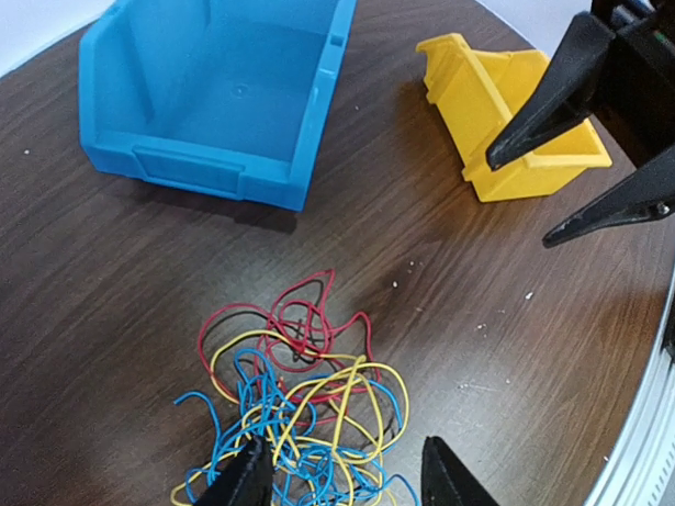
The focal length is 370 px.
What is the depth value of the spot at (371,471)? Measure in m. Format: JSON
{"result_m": 0.212}
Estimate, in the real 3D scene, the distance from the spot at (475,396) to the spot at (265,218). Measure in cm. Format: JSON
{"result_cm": 20.1}
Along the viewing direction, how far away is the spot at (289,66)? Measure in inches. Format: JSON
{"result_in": 12.3}
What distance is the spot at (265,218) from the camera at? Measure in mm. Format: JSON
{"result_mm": 259}
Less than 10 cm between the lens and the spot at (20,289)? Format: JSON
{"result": false}
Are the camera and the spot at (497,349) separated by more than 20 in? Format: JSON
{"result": false}
